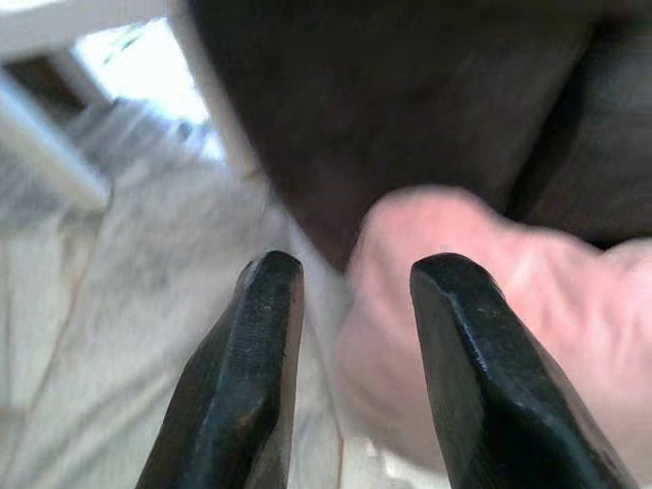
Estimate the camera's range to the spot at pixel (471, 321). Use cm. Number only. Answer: 6.7
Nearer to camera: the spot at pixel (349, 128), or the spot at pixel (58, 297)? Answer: spot at pixel (349, 128)
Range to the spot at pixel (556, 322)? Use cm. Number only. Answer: 26.6
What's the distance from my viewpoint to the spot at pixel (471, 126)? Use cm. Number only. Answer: 26.2
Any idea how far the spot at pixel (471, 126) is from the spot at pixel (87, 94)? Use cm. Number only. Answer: 86.3
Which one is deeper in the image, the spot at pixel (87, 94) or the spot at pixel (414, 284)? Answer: spot at pixel (87, 94)
